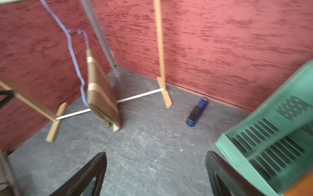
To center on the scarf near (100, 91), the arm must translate left.
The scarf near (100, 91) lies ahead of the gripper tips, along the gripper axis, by 31 centimetres.
